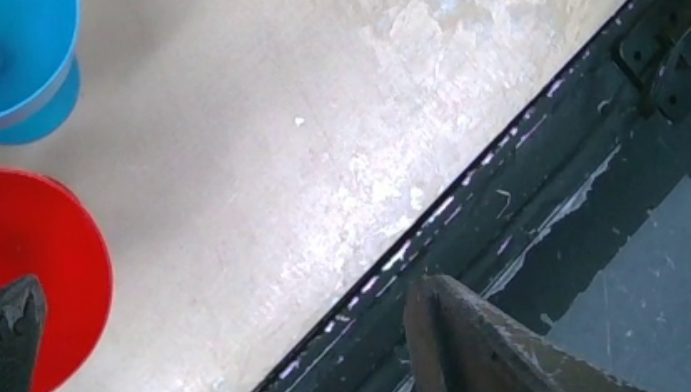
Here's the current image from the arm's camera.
- estimated depth of the spot at (616,221): 20 inches
- camera depth of the spot at (252,306): 17 inches
- lens-to-spot at (569,54) distance: 19 inches
- 3D dist the spot at (199,12) to the spot at (616,221): 12 inches
- the spot at (117,326) depth (from camera): 16 inches
- depth of the spot at (102,159): 16 inches
